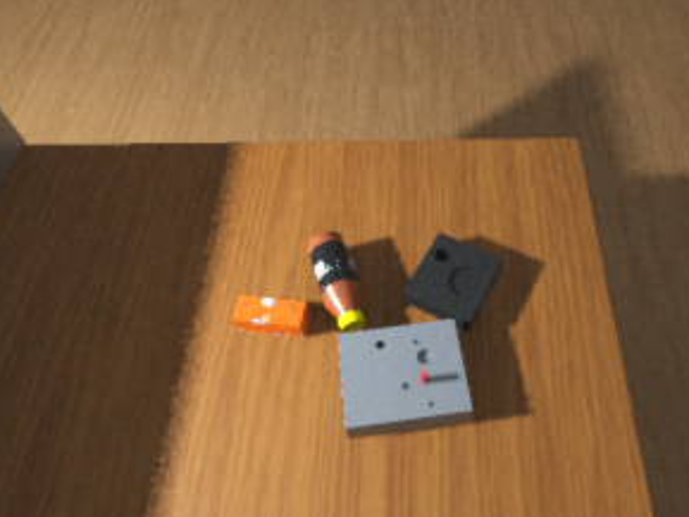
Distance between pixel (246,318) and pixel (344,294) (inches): 4.9
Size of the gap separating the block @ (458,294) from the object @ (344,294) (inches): 2.0
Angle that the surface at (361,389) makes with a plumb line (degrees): 90
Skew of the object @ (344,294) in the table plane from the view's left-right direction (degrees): 74
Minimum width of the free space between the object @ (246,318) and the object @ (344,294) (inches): 0.8
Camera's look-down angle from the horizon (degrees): 58
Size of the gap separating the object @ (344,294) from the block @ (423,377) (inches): 0.4
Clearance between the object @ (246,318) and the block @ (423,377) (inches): 1.9
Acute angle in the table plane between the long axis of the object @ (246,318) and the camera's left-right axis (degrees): 10
